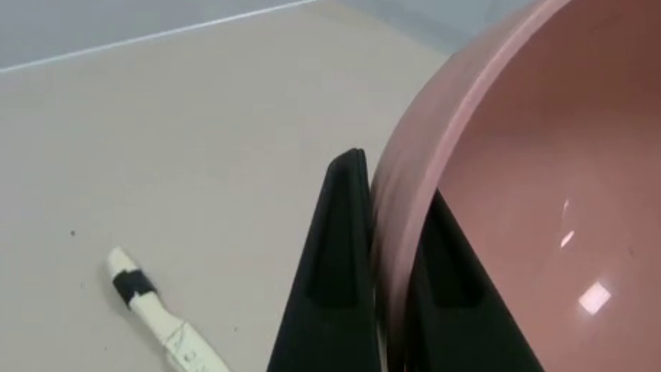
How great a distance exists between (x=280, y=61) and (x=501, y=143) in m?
0.61

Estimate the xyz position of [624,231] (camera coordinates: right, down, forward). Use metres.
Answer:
(0.100, 0.016, 0.156)

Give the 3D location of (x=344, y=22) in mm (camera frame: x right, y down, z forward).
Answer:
(23, -290, 841)

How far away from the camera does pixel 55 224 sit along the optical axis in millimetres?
434

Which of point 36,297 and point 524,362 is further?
point 36,297

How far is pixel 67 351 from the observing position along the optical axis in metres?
0.34

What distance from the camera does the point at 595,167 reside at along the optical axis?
6.06 inches

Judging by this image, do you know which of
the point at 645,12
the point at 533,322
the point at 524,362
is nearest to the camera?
the point at 524,362

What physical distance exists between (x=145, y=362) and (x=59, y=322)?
78 millimetres

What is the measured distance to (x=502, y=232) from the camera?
150mm

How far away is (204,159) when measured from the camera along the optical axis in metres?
0.52

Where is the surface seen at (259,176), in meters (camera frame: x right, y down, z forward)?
(-0.078, -0.009, 0.510)

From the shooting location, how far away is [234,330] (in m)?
0.36

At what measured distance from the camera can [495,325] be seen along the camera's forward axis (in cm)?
6.9

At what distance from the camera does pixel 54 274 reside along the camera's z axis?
391mm

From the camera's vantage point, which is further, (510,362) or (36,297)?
(36,297)

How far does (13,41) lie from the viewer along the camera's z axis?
591mm

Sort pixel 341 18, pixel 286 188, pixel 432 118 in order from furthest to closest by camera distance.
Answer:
pixel 341 18 → pixel 286 188 → pixel 432 118

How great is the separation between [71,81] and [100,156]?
15.6 centimetres

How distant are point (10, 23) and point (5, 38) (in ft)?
0.07

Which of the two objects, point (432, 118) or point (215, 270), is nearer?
point (432, 118)

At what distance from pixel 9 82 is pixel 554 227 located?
2.156 ft
